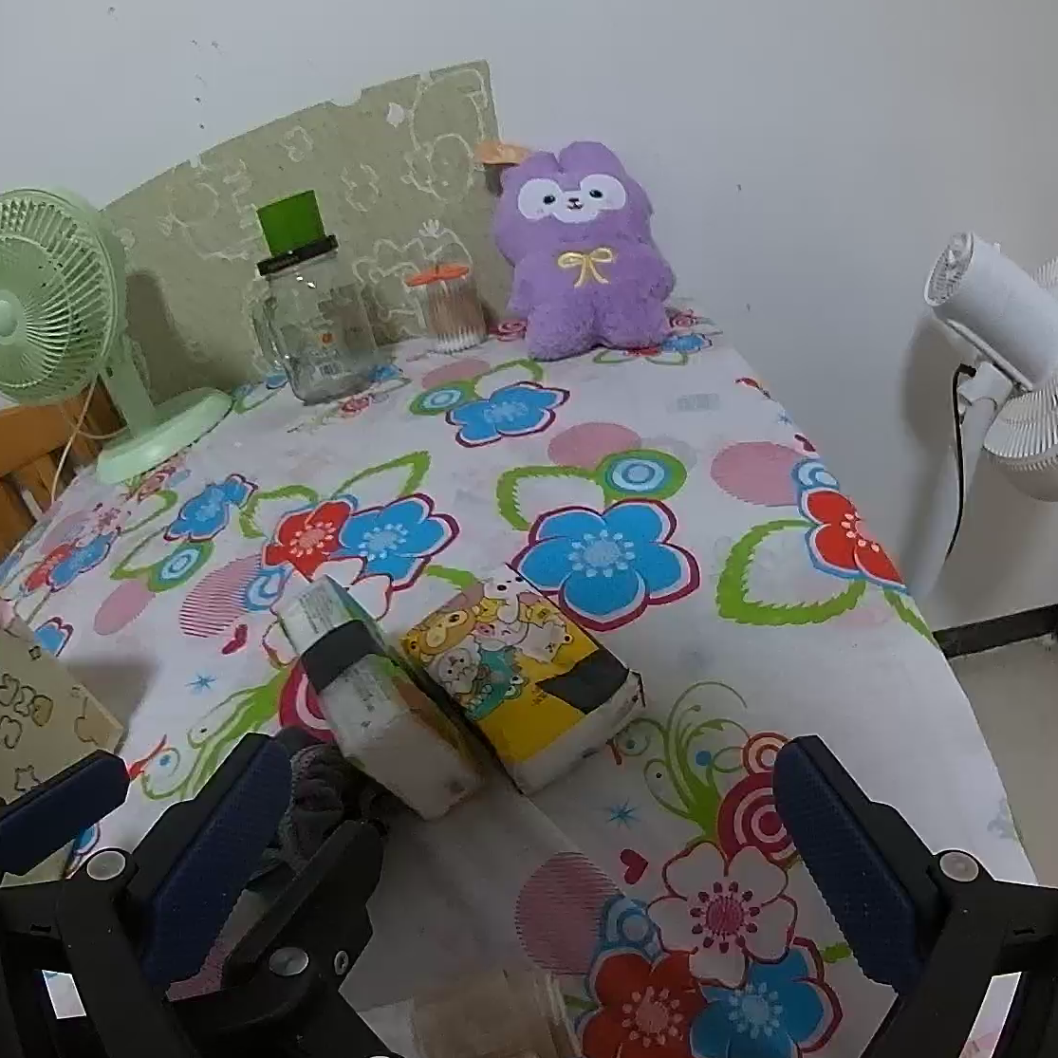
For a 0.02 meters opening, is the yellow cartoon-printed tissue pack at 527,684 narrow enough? No
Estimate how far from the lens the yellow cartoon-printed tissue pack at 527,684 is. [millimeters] 175 millimeters
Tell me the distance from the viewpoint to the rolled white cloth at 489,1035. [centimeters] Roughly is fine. 11 centimeters
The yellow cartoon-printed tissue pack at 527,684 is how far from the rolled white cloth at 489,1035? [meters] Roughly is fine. 0.10 meters
